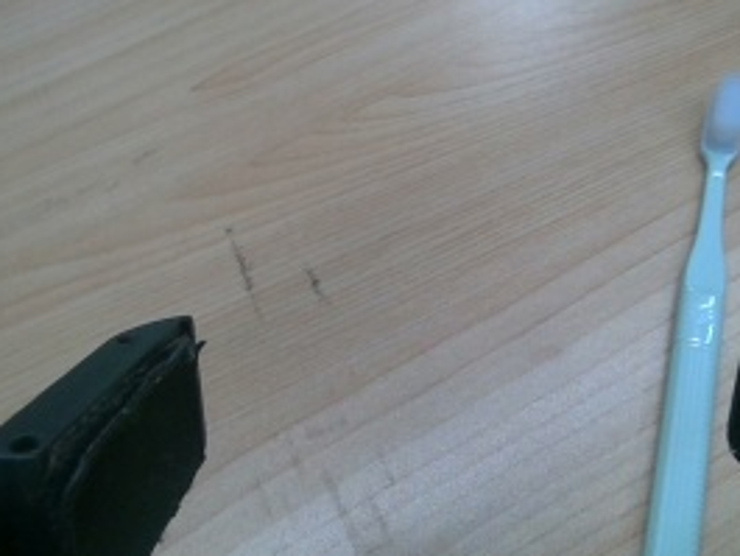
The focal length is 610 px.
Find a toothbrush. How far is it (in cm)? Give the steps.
Pixel: (691, 392)
Edges: (667, 355), (717, 361)
Size in pixels = sqrt((717 - 667)**2 + (361 - 355)**2) = 50 px
True size ~ 1.3 cm
Distance = focal length * true size / size in pixels = 610 * 1.3 / 50 = 15.9 cm
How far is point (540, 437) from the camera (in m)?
0.171
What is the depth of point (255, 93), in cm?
25.5
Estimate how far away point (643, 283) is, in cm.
18.9
